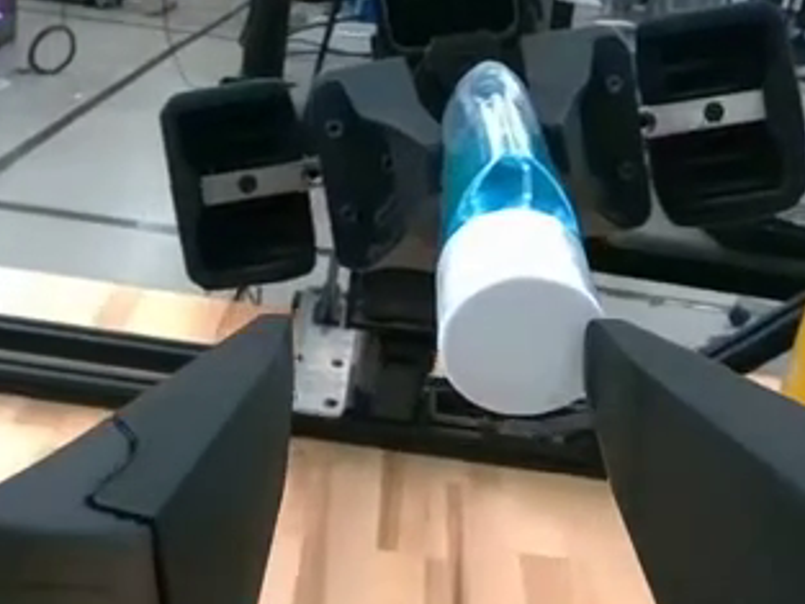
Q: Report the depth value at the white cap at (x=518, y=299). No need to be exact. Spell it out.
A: eleven centimetres
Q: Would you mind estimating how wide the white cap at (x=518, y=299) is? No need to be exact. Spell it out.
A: two centimetres
